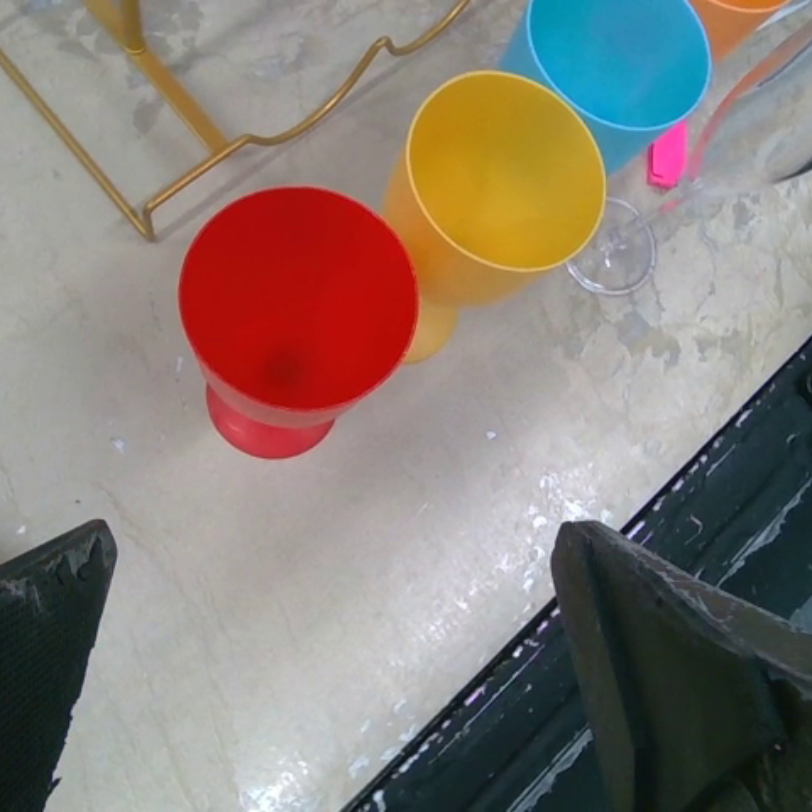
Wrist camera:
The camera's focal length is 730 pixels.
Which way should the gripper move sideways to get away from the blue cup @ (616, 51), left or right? left
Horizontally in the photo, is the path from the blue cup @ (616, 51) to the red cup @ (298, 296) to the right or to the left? left
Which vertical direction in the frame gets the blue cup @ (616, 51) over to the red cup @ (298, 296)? down
